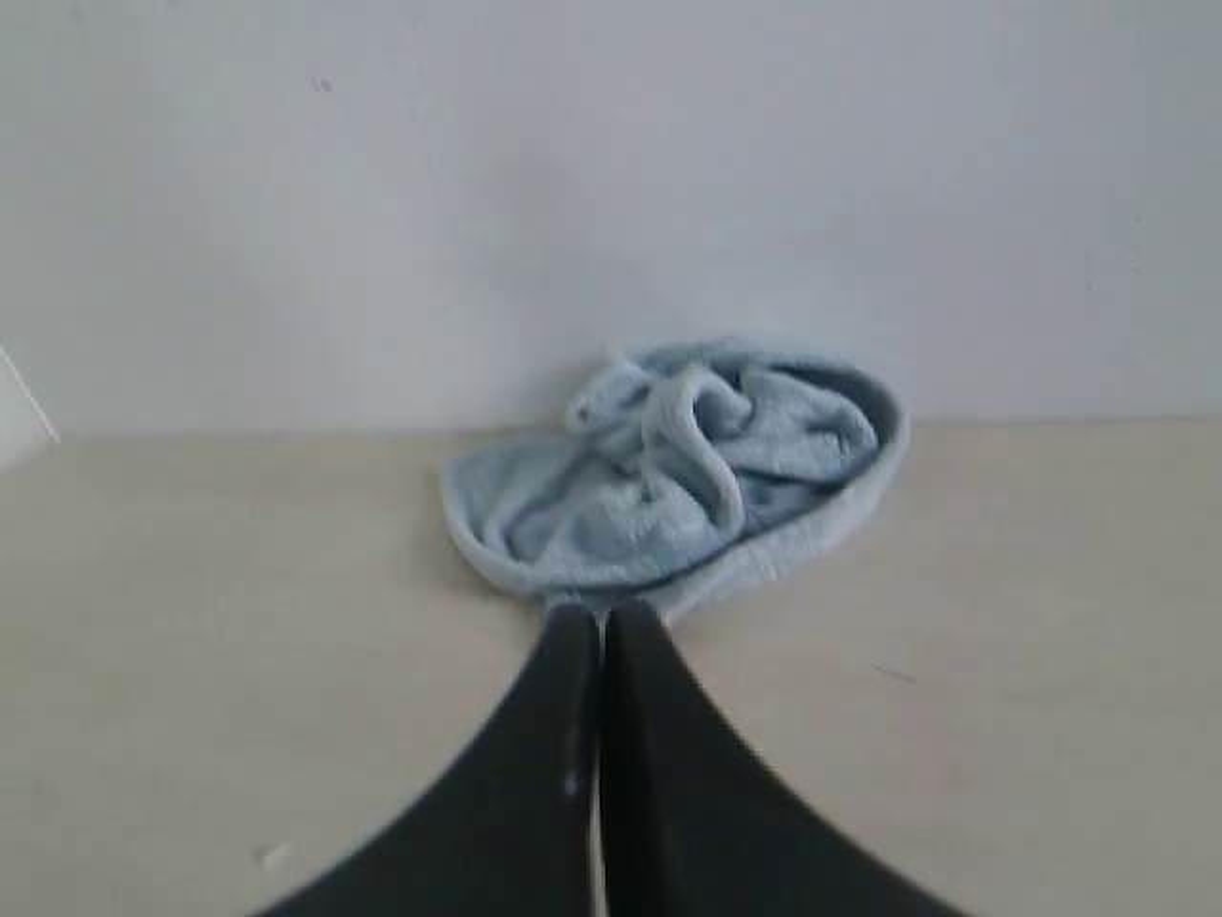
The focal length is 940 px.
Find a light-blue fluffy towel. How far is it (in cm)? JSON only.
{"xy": [715, 463], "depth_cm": 58.5}
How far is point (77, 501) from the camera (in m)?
0.95
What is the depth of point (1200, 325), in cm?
57.0
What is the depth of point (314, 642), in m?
0.63
